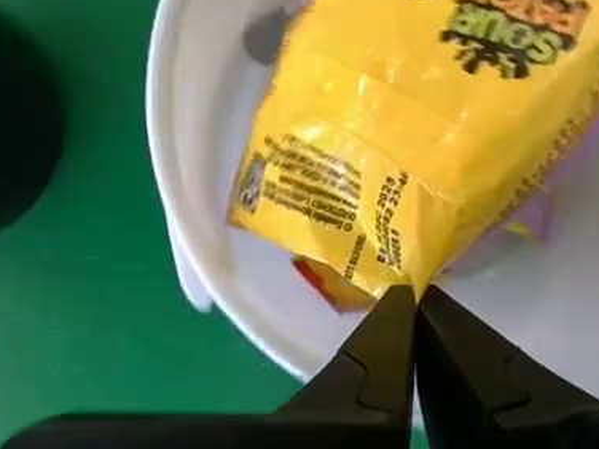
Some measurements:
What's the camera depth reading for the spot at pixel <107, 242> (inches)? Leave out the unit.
9.6

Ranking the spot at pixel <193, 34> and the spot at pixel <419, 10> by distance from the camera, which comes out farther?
spot at pixel <193, 34>

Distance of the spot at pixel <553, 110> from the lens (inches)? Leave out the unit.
3.5

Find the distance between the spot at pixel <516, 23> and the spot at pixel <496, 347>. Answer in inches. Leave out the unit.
2.4

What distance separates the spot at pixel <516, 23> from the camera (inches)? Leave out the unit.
3.6

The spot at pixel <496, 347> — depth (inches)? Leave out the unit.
2.8

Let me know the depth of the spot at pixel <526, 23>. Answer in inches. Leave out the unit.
3.6

